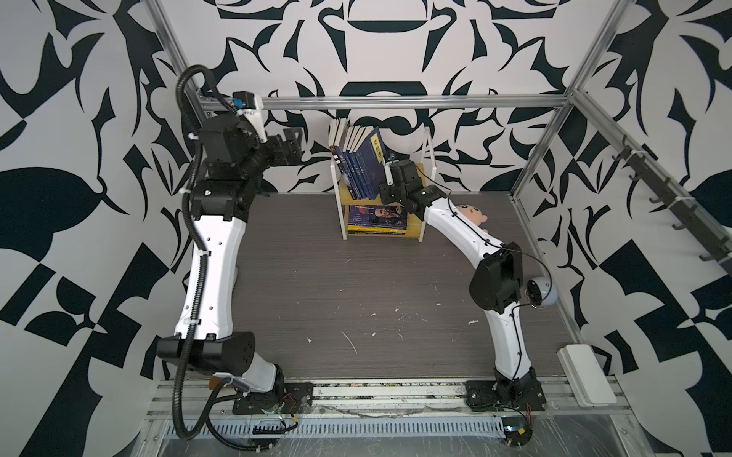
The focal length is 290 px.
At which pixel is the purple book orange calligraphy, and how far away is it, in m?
(338, 152), 0.804 m
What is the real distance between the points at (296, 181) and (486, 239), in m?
0.88
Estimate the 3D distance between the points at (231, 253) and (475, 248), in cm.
44.9
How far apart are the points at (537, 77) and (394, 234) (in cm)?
68.1
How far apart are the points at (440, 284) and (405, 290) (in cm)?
12.1
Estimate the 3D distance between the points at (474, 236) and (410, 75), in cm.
58.8
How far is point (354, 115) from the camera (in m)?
1.02
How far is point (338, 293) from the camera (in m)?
0.95
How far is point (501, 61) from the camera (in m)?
0.88
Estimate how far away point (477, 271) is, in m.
0.57
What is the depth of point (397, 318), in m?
0.90
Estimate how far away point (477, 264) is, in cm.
58.4
